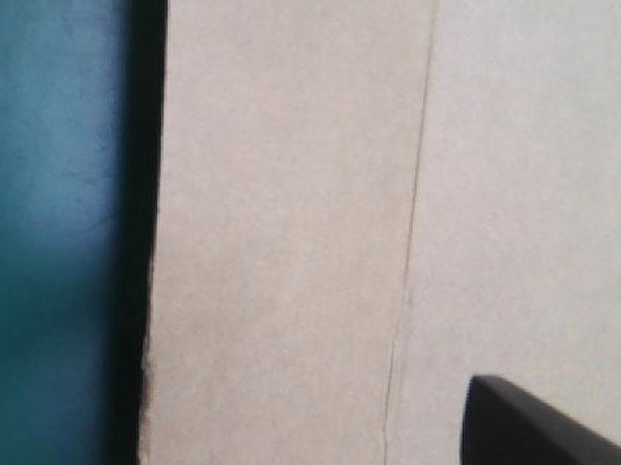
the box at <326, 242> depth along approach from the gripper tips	9.7 cm
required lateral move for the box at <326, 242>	right
